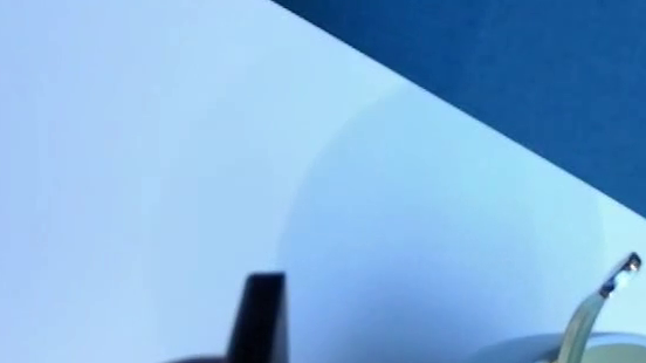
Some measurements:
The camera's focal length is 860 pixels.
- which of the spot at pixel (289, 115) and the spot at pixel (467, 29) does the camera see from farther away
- the spot at pixel (467, 29)
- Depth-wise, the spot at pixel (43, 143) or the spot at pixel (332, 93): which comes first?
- the spot at pixel (43, 143)
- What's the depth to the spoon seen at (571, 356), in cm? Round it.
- about 25 cm
